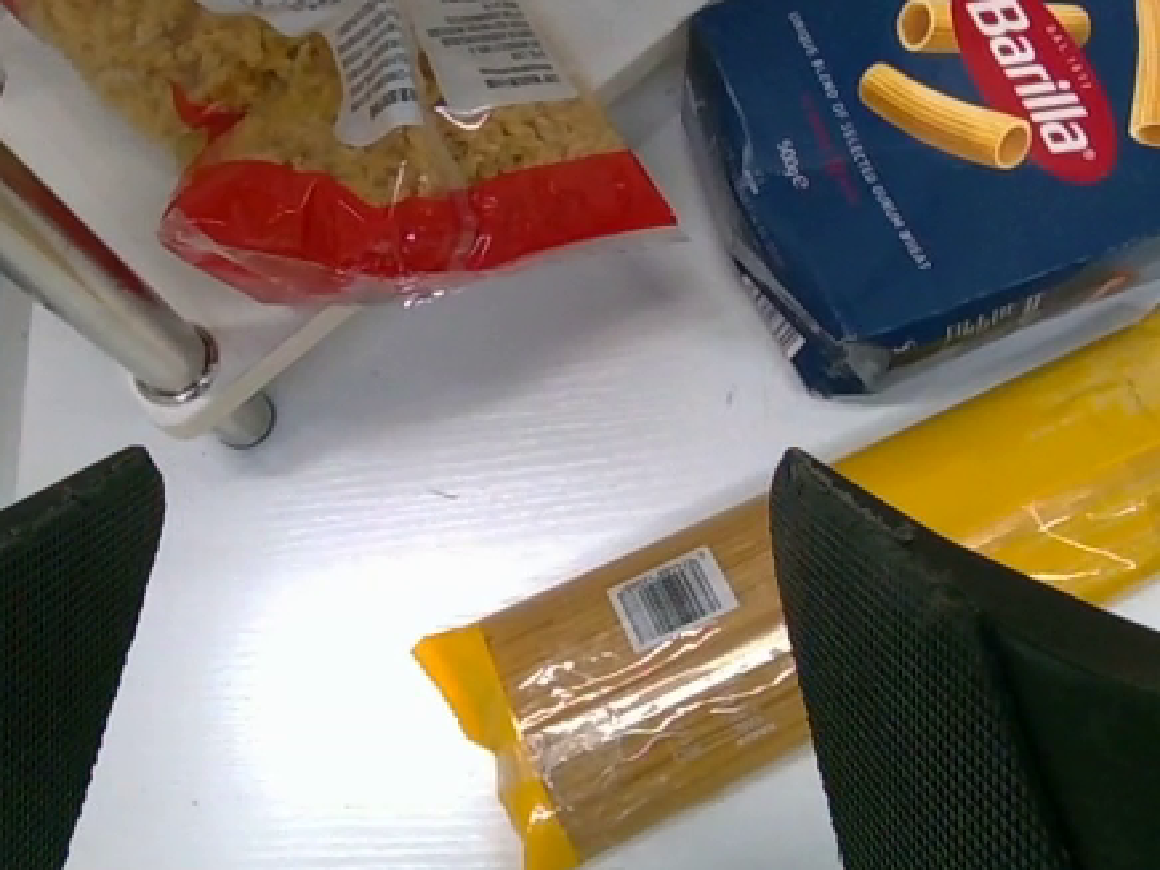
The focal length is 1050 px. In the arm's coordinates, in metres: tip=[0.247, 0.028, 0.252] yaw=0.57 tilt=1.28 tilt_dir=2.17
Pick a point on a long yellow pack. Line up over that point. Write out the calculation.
Long yellow pack: pixel (626, 693)
Where the gripper would land: (555, 648)
Offset right in the image ≈ 0.023 m
Offset up in the image ≈ -0.015 m
Image right, in the arm's axes = (cos(yaw), sin(yaw)) = (cos(0.57), sin(0.57)) = (0.842, 0.540)
Image up, in the arm's axes = (-sin(yaw), cos(yaw)) = (-0.540, 0.842)
Move = offset right · image right + offset up · image up = 0.023 · (0.842, 0.540) + (-0.015) · (-0.540, 0.842) = (0.027, 0.000) m
New position = tip + move = (0.247, 0.028) + (0.027, 0.000) = (0.274, 0.028) m
Length of the move = √(0.027² + 0.000²) = 0.027 m
Lined up before moving (within 0.02 m)? 0.027 ≥ 0.02, so no
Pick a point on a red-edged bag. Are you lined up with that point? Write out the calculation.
Red-edged bag: pixel (283, 9)
Where the gripper would land: (555, 648)
Offset right in the image ≈ -0.071 m
Offset up in the image ≈ 0.168 m
Image right, in the arm's axes = (cos(yaw), sin(yaw)) = (cos(0.57), sin(0.57)) = (0.842, 0.540)
Image up, in the arm's axes = (-sin(yaw), cos(yaw)) = (-0.540, 0.842)
Move = offset right · image right + offset up · image up = -0.071 · (0.842, 0.540) + 0.168 · (-0.540, 0.842) = (-0.151, 0.103) m
New position = tip + move = (0.247, 0.028) + (-0.151, 0.103) = (0.096, 0.131) m
Length of the move = √((-0.151)² + 0.103²) = 0.183 m
Lined up (within 0.02 m)? 0.183 ≥ 0.02, so no
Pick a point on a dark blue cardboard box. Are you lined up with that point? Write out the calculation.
Dark blue cardboard box: pixel (1007, 115)
Where the gripper would land: (555, 648)
Offset right in the image ≈ 0.159 m
Offset up in the image ≈ 0.168 m
Image right, in the arm's axes = (cos(yaw), sin(yaw)) = (cos(0.57), sin(0.57)) = (0.842, 0.540)
Image up, in the arm's axes = (-sin(yaw), cos(yaw)) = (-0.540, 0.842)
Move = offset right · image right + offset up · image up = 0.159 · (0.842, 0.540) + 0.168 · (-0.540, 0.842) = (0.043, 0.227) m
New position = tip + move = (0.247, 0.028) + (0.043, 0.227) = (0.290, 0.255) m
Length of the move = √(0.043² + 0.227²) = 0.231 m
Lined up (within 0.02 m)? 0.231 ≥ 0.02, so no
